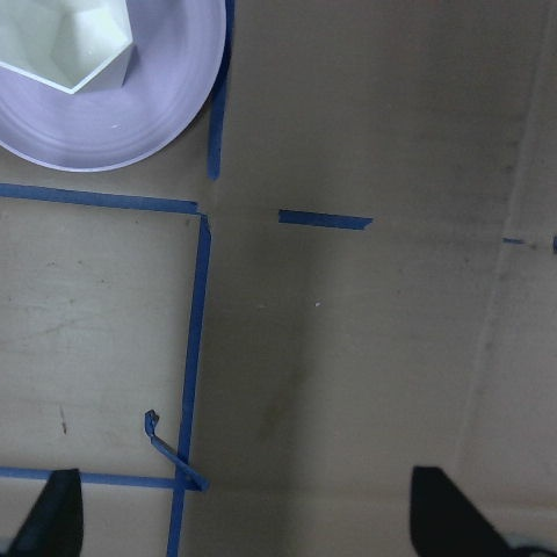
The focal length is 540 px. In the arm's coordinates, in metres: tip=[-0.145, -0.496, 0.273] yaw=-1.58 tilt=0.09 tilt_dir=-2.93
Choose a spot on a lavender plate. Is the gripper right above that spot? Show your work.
Lavender plate: at (100, 130)
Spot straight below the gripper: (215, 284)
Gap right in the picture ≈ -0.085 m
Gap up in the picture ≈ 0.120 m
Picture right, in the arm's axes = (cos(yaw), sin(yaw)) = (cos(-1.58), sin(-1.58)) = (-0.009, -1.000)
Picture up, in the arm's axes = (-sin(yaw), cos(yaw)) = (1.000, -0.009)
Move = gap right × picture right + gap up × picture up = -0.085 × (-0.009, -1.000) + 0.120 × (1.000, -0.009) = (0.121, 0.084) m
Goal = tip + move = (-0.145, -0.496) + (0.121, 0.084) = (-0.024, -0.412) m
Distance to move = √(0.121² + 0.084²) = 0.147 m
Lined up (within 0.02 m)? 0.147 ≥ 0.02, so no
